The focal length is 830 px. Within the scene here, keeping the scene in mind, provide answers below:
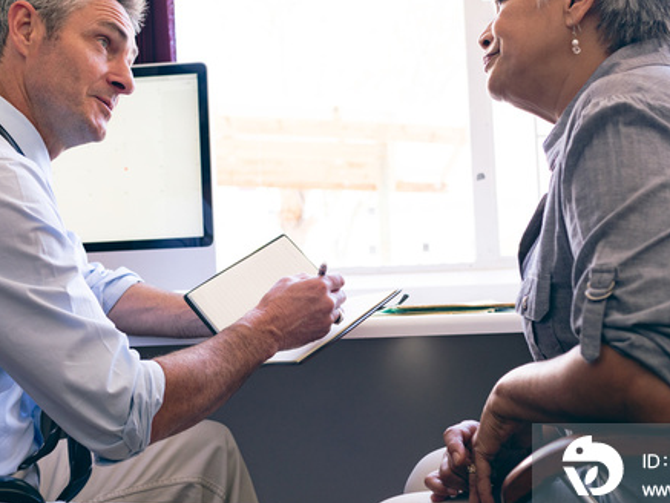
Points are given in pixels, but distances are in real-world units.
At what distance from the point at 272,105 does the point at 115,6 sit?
4.41ft

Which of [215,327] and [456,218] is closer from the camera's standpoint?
[215,327]

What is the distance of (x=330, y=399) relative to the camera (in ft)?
7.01

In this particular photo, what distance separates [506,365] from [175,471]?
37.6 inches

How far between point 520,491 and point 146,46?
1.75 m

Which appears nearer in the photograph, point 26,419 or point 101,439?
point 101,439

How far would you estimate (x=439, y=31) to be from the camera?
2.71m

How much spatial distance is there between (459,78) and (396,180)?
15.3 inches

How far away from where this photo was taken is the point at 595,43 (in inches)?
44.3

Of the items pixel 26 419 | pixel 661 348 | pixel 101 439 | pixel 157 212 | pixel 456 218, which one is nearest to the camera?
pixel 661 348

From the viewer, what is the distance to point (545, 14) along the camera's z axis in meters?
1.15

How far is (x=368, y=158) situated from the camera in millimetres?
2800

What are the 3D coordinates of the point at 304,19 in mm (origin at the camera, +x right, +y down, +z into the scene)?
(-102, -768, 2719)

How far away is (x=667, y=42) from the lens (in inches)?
44.0

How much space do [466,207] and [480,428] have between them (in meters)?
1.70

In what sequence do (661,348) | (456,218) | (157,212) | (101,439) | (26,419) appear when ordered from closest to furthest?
1. (661,348)
2. (101,439)
3. (26,419)
4. (157,212)
5. (456,218)

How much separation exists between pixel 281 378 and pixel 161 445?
2.28 ft

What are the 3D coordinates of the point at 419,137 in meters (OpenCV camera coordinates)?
(0.28, -0.38, 2.75)

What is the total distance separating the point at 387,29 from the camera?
272 cm

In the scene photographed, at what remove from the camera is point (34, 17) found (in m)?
1.31

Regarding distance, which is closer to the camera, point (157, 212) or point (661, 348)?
point (661, 348)

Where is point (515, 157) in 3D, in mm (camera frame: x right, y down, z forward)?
(562, -294, 2604)

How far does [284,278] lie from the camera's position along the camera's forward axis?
1342 millimetres
